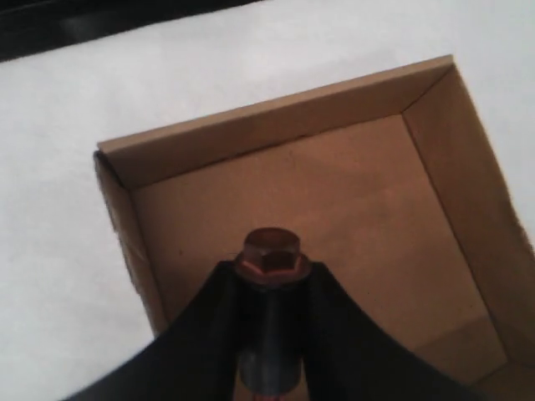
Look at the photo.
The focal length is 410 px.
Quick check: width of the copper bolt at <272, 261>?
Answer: The copper bolt at <272, 261>: about 17 mm.
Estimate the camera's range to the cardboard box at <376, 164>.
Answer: Approximately 228 mm.
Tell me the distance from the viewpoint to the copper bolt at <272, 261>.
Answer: It's about 99 mm away.
